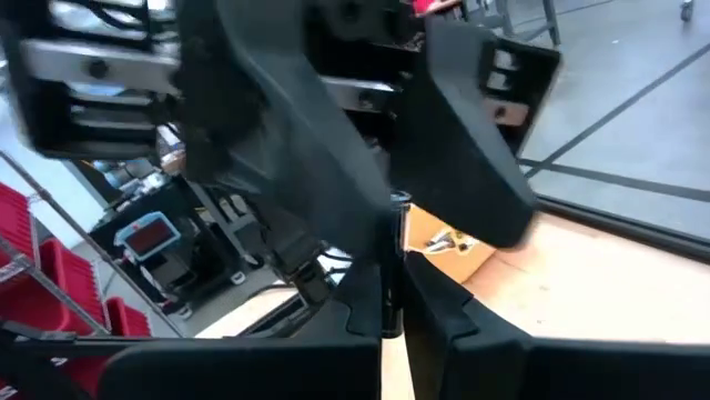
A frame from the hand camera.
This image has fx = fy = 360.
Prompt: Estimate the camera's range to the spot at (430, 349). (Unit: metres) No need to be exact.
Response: It's about 0.07 m away.

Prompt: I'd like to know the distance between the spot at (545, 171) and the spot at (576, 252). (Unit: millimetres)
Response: Roughly 1933 mm in a straight line.

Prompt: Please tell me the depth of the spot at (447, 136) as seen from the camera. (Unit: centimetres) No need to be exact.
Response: The camera is 9 cm from the spot at (447, 136).

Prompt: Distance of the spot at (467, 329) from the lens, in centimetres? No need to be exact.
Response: Close to 6 cm.

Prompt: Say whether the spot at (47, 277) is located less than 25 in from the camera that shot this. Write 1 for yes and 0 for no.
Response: 0

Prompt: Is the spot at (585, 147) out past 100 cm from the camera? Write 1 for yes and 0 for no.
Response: 1

